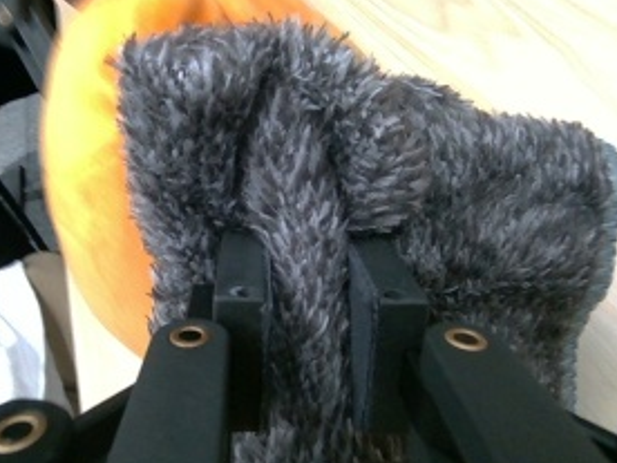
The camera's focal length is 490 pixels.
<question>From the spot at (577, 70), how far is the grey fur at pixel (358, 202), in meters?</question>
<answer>Just about 0.191 meters.</answer>
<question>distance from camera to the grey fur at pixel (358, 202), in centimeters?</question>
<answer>It's roughly 8.8 centimeters from the lens.</answer>
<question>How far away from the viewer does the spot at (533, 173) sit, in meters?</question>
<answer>It's 0.101 meters away.</answer>
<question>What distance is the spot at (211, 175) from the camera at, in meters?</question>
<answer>Approximately 0.084 meters.</answer>
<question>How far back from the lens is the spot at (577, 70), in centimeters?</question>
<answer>Looks like 22.9 centimeters.</answer>
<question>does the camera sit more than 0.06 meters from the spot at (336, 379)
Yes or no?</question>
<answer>Yes</answer>
